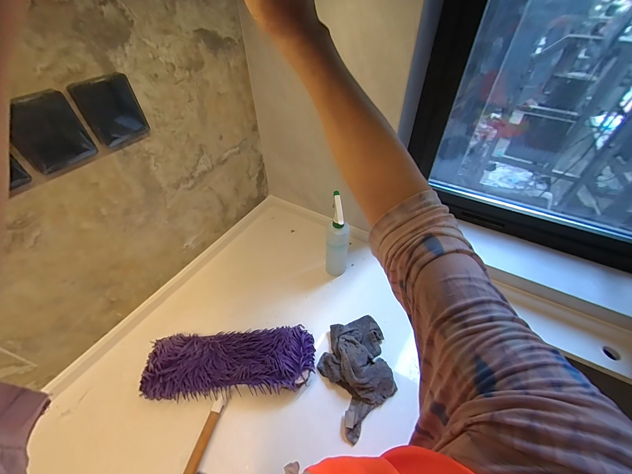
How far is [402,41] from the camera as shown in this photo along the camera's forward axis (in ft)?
1.748

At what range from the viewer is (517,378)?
0.598ft

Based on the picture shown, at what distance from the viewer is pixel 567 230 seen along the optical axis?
73.4 centimetres

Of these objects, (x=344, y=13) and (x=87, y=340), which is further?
(x=87, y=340)

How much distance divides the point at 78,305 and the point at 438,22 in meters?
1.018

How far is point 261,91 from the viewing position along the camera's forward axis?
798 mm

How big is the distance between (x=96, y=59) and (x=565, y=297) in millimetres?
1141

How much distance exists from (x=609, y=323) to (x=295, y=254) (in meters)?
0.835

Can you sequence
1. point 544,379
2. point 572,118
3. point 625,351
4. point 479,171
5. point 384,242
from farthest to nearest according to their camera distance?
point 479,171
point 572,118
point 625,351
point 384,242
point 544,379

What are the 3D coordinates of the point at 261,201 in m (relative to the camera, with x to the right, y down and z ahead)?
(-0.211, -0.136, 1.025)

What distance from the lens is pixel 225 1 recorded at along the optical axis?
622 millimetres

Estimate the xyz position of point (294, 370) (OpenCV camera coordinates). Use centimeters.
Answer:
(-4.9, 29.6, 59.4)

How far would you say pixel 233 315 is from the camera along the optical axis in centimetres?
74.5

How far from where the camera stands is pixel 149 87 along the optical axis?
55.6 centimetres

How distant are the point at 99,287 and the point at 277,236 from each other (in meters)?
0.512

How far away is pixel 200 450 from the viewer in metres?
0.521

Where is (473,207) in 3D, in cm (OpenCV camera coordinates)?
(50.7, -9.4, 86.4)

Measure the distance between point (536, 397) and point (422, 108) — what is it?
0.736 metres

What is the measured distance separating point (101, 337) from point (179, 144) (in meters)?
0.510

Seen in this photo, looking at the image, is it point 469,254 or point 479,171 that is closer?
point 469,254

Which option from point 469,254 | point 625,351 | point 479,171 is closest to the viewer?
point 469,254

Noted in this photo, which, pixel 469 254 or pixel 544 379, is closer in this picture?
pixel 544 379

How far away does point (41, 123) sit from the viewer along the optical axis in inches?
16.89
